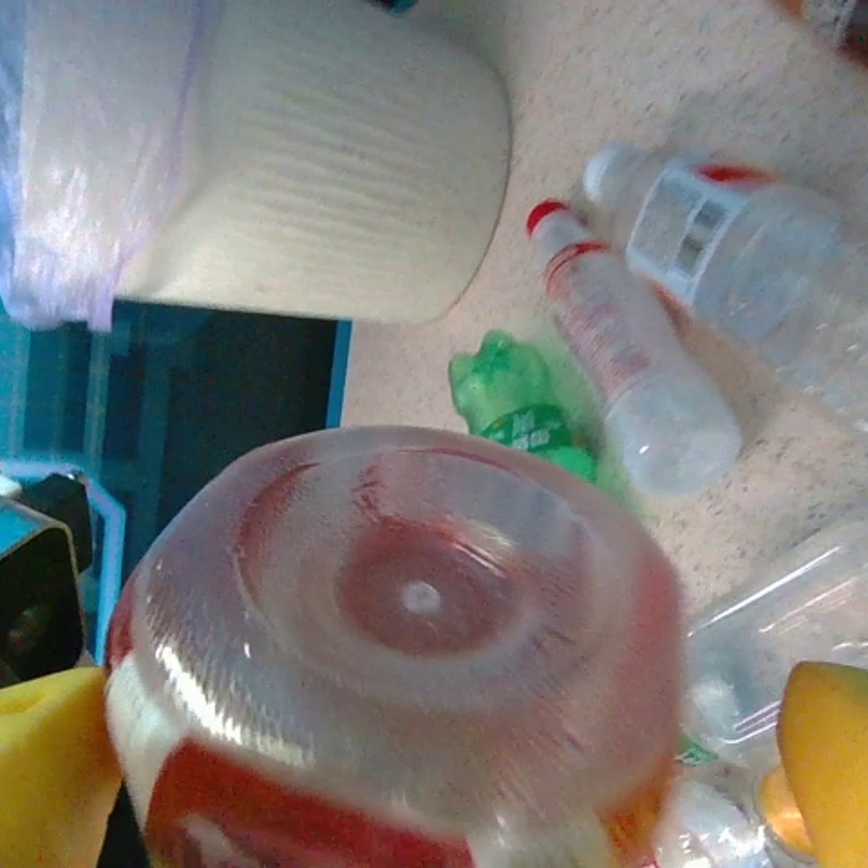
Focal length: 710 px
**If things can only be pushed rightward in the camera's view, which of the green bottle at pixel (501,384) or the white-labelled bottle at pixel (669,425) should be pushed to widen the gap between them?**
The white-labelled bottle.

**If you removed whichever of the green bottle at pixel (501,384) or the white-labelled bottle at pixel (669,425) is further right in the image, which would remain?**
The green bottle.

